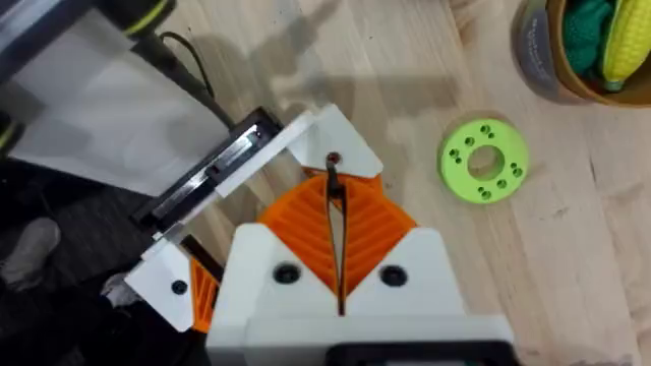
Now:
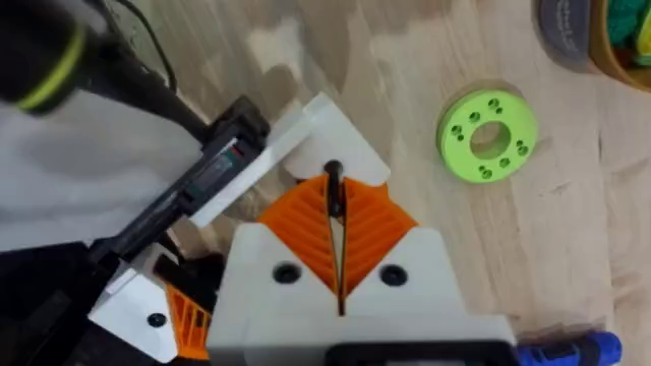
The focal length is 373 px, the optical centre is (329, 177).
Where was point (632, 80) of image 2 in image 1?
[595, 95]
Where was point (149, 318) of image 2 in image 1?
[173, 285]
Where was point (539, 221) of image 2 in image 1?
[544, 245]
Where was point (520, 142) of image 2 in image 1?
[514, 164]
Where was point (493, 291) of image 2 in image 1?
[507, 321]
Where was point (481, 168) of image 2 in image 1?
[480, 189]
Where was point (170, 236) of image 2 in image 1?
hidden
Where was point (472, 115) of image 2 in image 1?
[467, 140]
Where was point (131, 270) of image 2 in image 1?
[164, 240]
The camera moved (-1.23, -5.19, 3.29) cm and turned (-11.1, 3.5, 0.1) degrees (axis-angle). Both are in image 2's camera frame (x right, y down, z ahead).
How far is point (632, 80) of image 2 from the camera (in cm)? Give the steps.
In image 1: (595, 95)
Lens distortion: small
Corrected for the turn = (595, 95) rotated by (11.1, -3.5, -0.1) degrees = (577, 20)
Parallax in y = 20 − 80 = -60 px
Pixels from centre = 20 − 177 = -157 px
Depth = (focal length × move down − pixels from centre × move ahead) ÷ parallax = (373 × (-5.19) − (-157) × 3.29) ÷ (-60) = (-1935.87 − (-516.53)) ÷ (-60) = -1419.34 ÷ (-60) = 23.7 cm
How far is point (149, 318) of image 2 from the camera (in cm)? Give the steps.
In image 1: (173, 285)
Lens distortion: small
Corrected for the turn = (173, 285) rotated by (11.1, -3.5, -0.1) degrees = (152, 212)
Parallax in y = 212 − 318 = -106 px
Pixels from centre = 212 − 177 = 35 px
Depth = (focal length × move down − pixels from centre × move ahead) ÷ parallax = (373 × (-5.19) − 35 × 3.29) ÷ (-106) = (-1935.87 − 115.15) ÷ (-106) = -2051.02 ÷ (-106) = 19.3 cm
